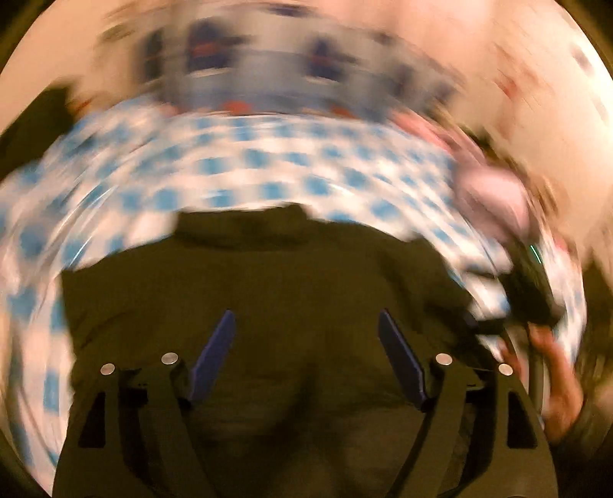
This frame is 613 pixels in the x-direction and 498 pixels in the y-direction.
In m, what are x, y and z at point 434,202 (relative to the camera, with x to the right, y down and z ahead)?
(0.394, -0.147, 0.629)

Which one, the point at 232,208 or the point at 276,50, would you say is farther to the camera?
the point at 276,50

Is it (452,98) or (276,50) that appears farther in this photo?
(452,98)

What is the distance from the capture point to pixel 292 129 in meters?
0.659

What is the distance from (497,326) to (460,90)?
1695 mm

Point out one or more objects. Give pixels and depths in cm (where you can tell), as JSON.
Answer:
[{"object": "blue-and-white checked cloth", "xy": [238, 169], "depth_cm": 53.3}, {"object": "dark garment", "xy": [268, 276]}]

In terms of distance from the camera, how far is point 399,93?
99.2cm

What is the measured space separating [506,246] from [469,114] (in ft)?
4.606

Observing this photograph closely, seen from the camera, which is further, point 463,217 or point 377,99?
point 377,99

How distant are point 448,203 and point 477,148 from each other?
610 millimetres

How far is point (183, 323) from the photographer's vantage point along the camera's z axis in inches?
8.82

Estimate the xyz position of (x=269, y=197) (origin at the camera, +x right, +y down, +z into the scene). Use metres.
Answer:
(-0.075, -0.117, 0.503)

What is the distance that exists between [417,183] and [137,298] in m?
0.764

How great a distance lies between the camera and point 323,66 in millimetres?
775

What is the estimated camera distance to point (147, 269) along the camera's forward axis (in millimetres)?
260

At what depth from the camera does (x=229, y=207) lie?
0.458 m

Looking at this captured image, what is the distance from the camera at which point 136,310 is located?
0.216 metres

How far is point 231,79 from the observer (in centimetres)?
69.1
